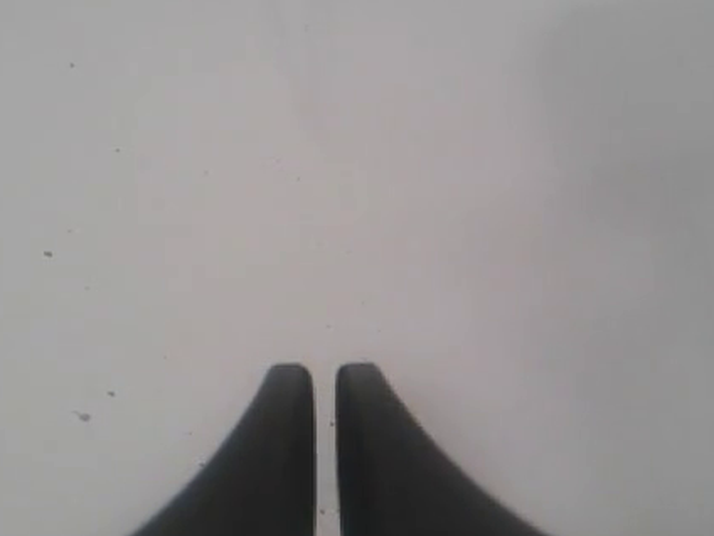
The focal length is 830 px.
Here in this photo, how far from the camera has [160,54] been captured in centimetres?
26.3

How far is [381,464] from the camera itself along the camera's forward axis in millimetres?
87

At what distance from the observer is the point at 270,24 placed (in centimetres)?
26.3

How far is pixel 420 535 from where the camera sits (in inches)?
2.85

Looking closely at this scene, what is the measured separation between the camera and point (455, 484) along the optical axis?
8.4 centimetres

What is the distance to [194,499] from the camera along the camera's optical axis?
0.078 metres

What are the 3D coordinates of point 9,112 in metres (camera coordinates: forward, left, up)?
(0.262, 0.112, 0.050)

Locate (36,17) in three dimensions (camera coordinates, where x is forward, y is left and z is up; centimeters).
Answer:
(27.0, 10.7, 8.3)

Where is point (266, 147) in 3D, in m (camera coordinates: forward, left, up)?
(0.253, 0.028, 0.037)

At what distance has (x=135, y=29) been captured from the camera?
266mm

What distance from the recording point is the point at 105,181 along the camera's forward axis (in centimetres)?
25.4

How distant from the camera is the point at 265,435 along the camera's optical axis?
0.301 feet
